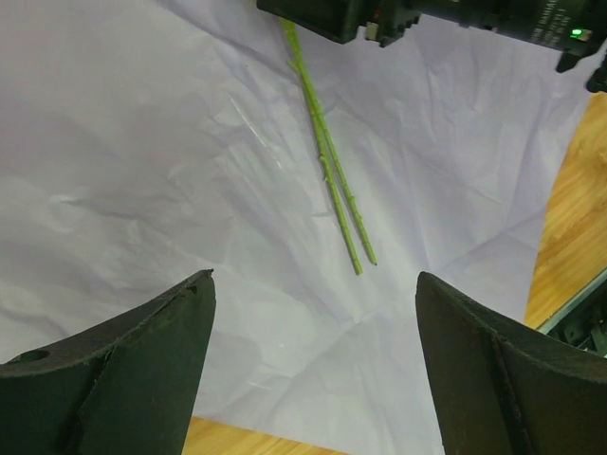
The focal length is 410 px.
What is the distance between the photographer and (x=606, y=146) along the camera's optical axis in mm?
515

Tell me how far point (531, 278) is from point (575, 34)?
289 mm

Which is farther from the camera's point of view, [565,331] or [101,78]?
[565,331]

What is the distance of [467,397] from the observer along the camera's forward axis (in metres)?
0.10

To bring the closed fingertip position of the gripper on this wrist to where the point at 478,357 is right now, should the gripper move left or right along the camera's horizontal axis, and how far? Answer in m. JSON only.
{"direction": "right", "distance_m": 0.036}

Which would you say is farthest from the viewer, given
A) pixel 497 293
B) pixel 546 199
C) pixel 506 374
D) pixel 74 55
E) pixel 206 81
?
pixel 546 199

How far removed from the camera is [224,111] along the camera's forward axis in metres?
0.32

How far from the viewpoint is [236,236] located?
0.32 m

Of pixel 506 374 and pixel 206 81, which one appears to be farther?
pixel 206 81

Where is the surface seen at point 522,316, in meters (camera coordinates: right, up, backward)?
(0.231, -0.094, -0.423)

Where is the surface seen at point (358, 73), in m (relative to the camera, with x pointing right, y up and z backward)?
(0.050, 0.140, -0.372)

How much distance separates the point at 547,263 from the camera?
46.0cm

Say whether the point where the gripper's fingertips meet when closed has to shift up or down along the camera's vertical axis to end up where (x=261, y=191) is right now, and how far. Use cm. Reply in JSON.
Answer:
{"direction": "up", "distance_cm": 4.8}

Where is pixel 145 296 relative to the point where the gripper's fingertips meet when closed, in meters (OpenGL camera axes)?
(-0.110, -0.027, -0.129)

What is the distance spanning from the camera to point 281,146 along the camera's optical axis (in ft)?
1.11

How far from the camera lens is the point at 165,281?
0.940 ft

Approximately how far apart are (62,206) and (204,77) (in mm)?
138

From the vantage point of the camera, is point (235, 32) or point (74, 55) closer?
point (74, 55)

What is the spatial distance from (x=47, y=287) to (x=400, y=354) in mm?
282

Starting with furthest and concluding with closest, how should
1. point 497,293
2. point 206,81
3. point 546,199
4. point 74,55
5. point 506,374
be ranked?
point 546,199
point 497,293
point 206,81
point 74,55
point 506,374

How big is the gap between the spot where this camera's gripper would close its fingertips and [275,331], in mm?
187

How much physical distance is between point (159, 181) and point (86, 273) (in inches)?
3.10

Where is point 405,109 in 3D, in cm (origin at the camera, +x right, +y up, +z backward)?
(9.8, 11.3, -39.0)

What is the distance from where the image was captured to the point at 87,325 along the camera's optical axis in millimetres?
256

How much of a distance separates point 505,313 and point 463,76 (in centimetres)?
24.9

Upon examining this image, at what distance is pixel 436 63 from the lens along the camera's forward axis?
40.6 cm

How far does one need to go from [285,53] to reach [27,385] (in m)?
0.34
